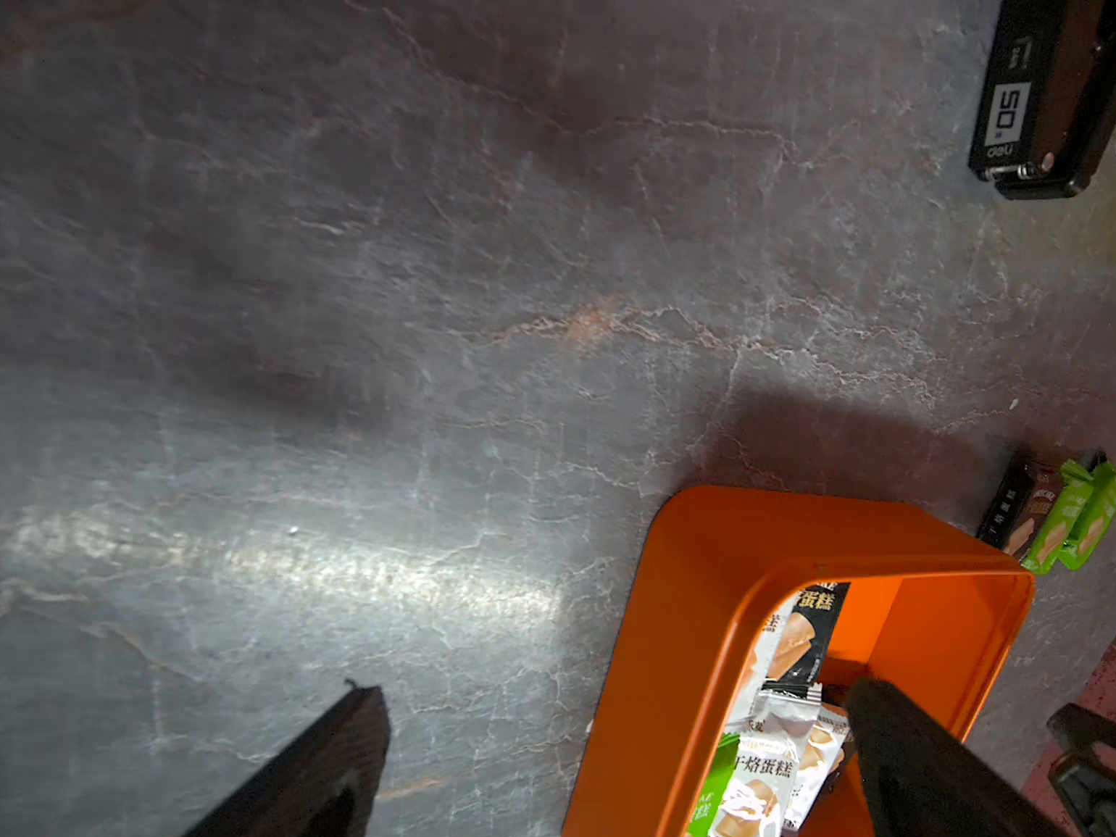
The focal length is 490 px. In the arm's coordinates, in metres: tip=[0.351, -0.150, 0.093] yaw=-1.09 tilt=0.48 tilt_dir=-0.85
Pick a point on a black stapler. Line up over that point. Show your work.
Black stapler: at (1067, 46)
Going straight down, the gripper lands at: (511, 514)
Gap right in the picture ≈ 0.204 m
Gap up in the picture ≈ 0.141 m
Picture right, in the arm's axes = (cos(yaw), sin(yaw)) = (cos(-1.09), sin(-1.09)) = (0.462, -0.887)
Picture up, in the arm's axes = (-sin(yaw), cos(yaw)) = (0.887, 0.462)
Move = gap right × picture right + gap up × picture up = 0.204 × (0.462, -0.887) + 0.141 × (0.887, 0.462) = (0.219, -0.116) m
Target = tip + move = (0.351, -0.150) + (0.219, -0.116) = (0.570, -0.266) m
Distance to move = √(0.219² + (-0.116)²) = 0.248 m
Lined up before moving (within 0.02 m)? 0.248 ≥ 0.02, so no
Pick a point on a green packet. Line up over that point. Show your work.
Green packet: at (1043, 554)
Going straight down, the gripper lands at: (511, 514)
Gap right in the picture ≈ 0.364 m
Gap up in the picture ≈ -0.114 m
Picture right, in the arm's axes = (cos(yaw), sin(yaw)) = (cos(-1.09), sin(-1.09)) = (0.462, -0.887)
Picture up, in the arm's axes = (-sin(yaw), cos(yaw)) = (0.887, 0.462)
Move = gap right × picture right + gap up × picture up = 0.364 × (0.462, -0.887) + (-0.114) × (0.887, 0.462) = (0.067, -0.376) m
Target = tip + move = (0.351, -0.150) + (0.067, -0.376) = (0.418, -0.526) m
Distance to move = √(0.067² + (-0.376)²) = 0.382 m
Lined up before moving (within 0.02 m)? 0.382 ≥ 0.02, so no
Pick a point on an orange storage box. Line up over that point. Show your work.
Orange storage box: at (937, 605)
Going straight down, the gripper lands at: (511, 514)
Gap right in the picture ≈ 0.223 m
Gap up in the picture ≈ -0.097 m
Picture right, in the arm's axes = (cos(yaw), sin(yaw)) = (cos(-1.09), sin(-1.09)) = (0.462, -0.887)
Picture up, in the arm's axes = (-sin(yaw), cos(yaw)) = (0.887, 0.462)
Move = gap right × picture right + gap up × picture up = 0.223 × (0.462, -0.887) + (-0.097) × (0.887, 0.462) = (0.017, -0.243) m
Target = tip + move = (0.351, -0.150) + (0.017, -0.243) = (0.368, -0.393) m
Distance to move = √(0.017² + (-0.243)²) = 0.244 m
Lined up before moving (within 0.02 m)? 0.244 ≥ 0.02, so no
